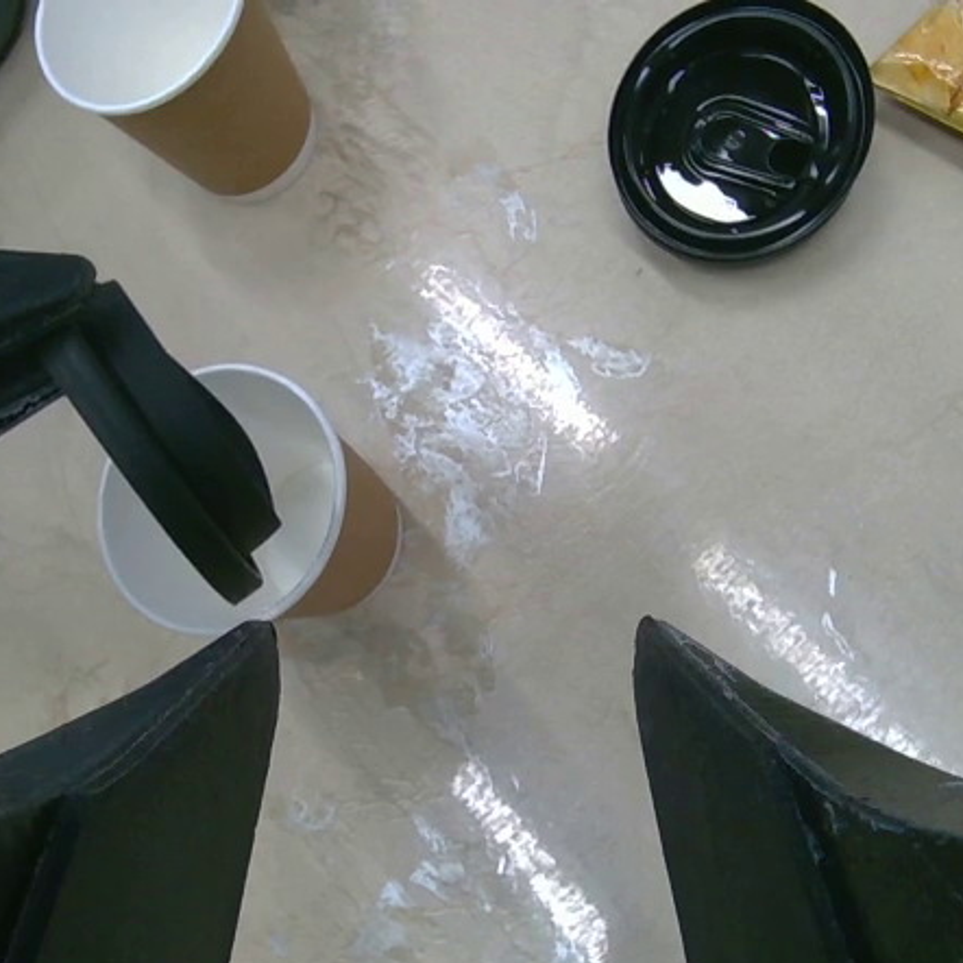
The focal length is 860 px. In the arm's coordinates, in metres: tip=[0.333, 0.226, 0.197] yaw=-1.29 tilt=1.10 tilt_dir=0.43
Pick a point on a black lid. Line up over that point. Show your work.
Black lid: pixel (741, 120)
Going straight down, the gripper lands at: (588, 678)
Offset right in the picture ≈ 0.066 m
Offset up in the picture ≈ 0.201 m
Picture right, in the arm's axes = (cos(yaw), sin(yaw)) = (cos(-1.29), sin(-1.29)) = (0.277, -0.961)
Picture up, in the arm's axes = (-sin(yaw), cos(yaw)) = (0.961, 0.277)
Move = offset right · picture right + offset up · picture up = 0.066 · (0.277, -0.961) + 0.201 · (0.961, 0.277) = (0.211, -0.008) m
New position = tip + move = (0.333, 0.226) + (0.211, -0.008) = (0.544, 0.218) m
Length of the move = √(0.211² + (-0.008)²) = 0.211 m
Lined up to begin with (within 0.02 m)? 0.211 ≥ 0.02, so no
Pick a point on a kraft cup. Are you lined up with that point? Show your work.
Kraft cup: pixel (194, 77)
Going straight down, the gripper lands at: (588, 678)
Offset right in the picture ≈ -0.120 m
Offset up in the picture ≈ 0.205 m
Picture right, in the arm's axes = (cos(yaw), sin(yaw)) = (cos(-1.29), sin(-1.29)) = (0.277, -0.961)
Picture up, in the arm's axes = (-sin(yaw), cos(yaw)) = (0.961, 0.277)
Move = offset right · picture right + offset up · picture up = -0.120 · (0.277, -0.961) + 0.205 · (0.961, 0.277) = (0.164, 0.172) m
New position = tip + move = (0.333, 0.226) + (0.164, 0.172) = (0.497, 0.398) m
Length of the move = √(0.164² + 0.172²) = 0.238 m
Lined up (within 0.02 m)? 0.238 ≥ 0.02, so no
